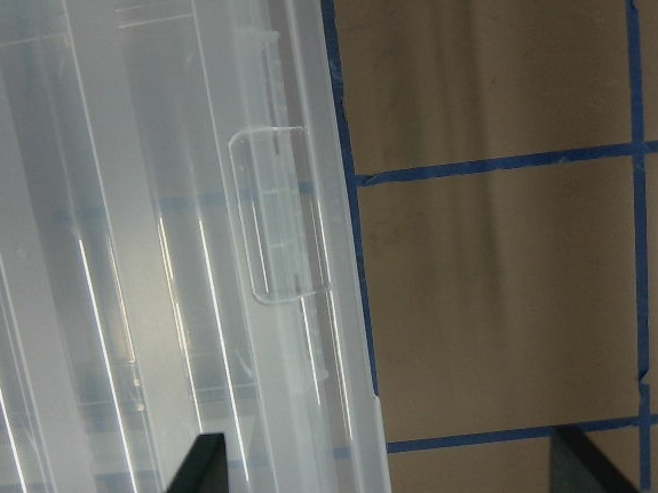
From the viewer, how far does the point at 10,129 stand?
0.384m

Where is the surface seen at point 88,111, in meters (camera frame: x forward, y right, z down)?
(0.383, -0.170, -0.096)

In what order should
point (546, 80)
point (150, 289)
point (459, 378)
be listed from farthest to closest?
point (459, 378)
point (546, 80)
point (150, 289)

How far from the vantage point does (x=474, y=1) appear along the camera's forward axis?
0.413 metres

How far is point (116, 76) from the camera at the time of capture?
0.379m

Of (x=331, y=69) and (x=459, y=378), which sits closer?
(x=331, y=69)

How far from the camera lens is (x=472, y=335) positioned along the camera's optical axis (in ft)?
1.491

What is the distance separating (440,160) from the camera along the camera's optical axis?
1.418 feet

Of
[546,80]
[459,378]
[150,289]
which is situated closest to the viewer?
[150,289]

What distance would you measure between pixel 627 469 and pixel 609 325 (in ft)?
0.455

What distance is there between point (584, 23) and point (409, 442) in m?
0.378

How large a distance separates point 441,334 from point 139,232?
0.258 metres

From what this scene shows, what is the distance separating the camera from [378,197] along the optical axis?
43.9 cm

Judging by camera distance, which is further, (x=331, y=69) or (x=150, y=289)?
(x=331, y=69)

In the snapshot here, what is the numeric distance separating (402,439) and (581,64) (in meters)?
0.349

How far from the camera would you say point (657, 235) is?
435mm

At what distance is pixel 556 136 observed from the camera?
42.6 centimetres

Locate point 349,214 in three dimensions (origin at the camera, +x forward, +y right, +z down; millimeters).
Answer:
(439, 17, -26)

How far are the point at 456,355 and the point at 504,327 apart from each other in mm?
47

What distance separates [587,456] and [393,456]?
1.235ft

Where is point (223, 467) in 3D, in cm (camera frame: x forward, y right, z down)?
(14.2, -2.8, 5.9)

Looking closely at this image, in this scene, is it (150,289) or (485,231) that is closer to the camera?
(150,289)

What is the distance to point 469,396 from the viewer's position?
18.24 inches
